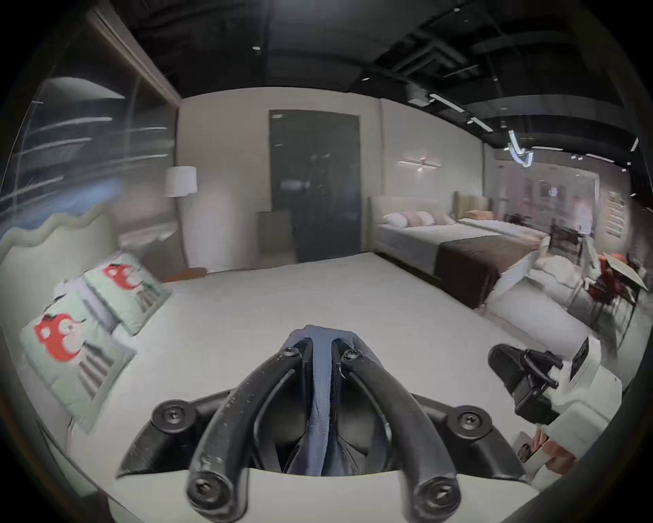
Tell me the distance from the camera to pixel (x=413, y=122). -> 2.86m
camera distance: pixel (x=419, y=223) less than pixel (x=461, y=333)? Answer yes or no. -> no
Guess how far pixel (x=419, y=175) is from the lens. -> 3.24m
What distance separates pixel (x=218, y=287) from the camera? -> 1.00m
Please report the distance between the lens and pixel (x=217, y=107). -> 1.88m
In three-dimensional space, how far apart are pixel (x=309, y=172) and pixel (x=419, y=223)? -> 1.86m
